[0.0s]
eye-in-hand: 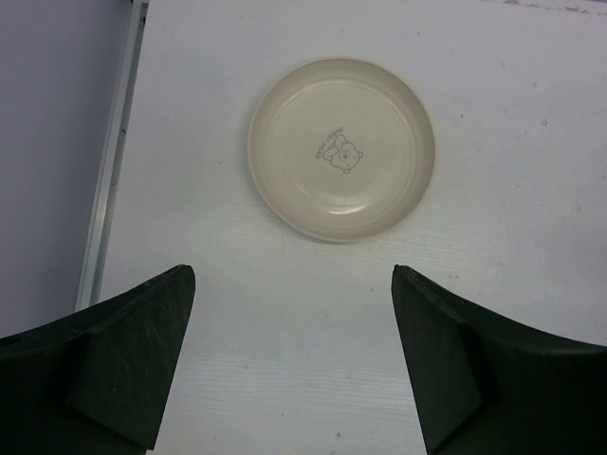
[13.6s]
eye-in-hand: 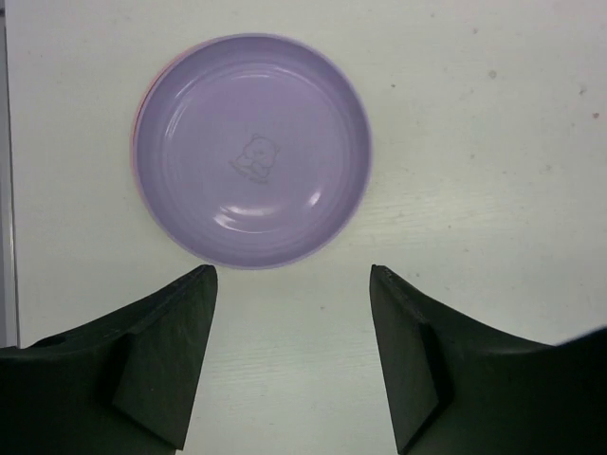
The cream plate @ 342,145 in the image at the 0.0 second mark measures 0.204 m across.
